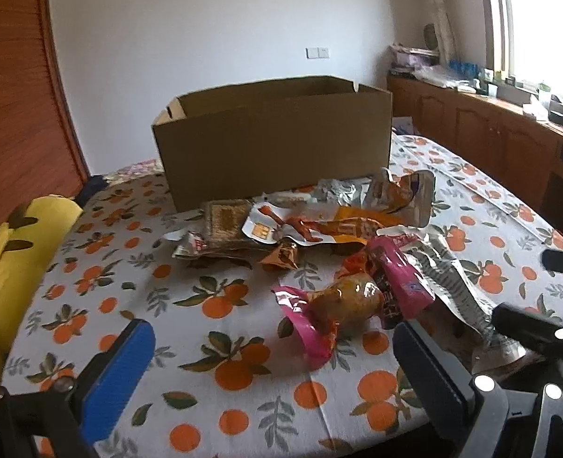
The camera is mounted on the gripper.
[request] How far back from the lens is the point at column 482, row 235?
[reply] 27.0 cm.
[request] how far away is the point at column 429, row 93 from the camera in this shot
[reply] 159.5 cm.
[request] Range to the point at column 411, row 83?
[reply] 173.6 cm.
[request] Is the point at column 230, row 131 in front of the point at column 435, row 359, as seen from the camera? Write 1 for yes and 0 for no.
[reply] 0
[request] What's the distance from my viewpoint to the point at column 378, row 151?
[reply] 37.5 cm.
